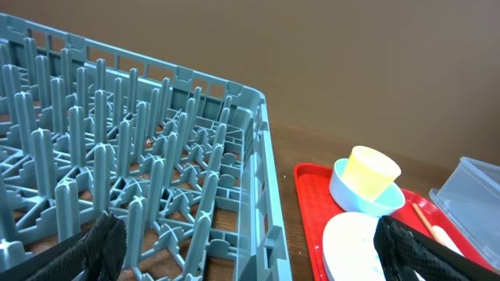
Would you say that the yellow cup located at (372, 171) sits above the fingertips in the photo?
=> yes
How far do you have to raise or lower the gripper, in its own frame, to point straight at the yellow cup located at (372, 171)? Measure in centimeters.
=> down: 12.9 cm
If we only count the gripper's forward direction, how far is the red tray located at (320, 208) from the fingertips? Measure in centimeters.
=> about 24.0 cm
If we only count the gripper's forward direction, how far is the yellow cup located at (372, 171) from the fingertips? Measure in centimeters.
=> about 24.1 cm
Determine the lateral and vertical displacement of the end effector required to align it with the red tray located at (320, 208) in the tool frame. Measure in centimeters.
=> right: 11.0 cm / down: 19.6 cm
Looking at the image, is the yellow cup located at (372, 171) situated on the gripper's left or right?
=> right
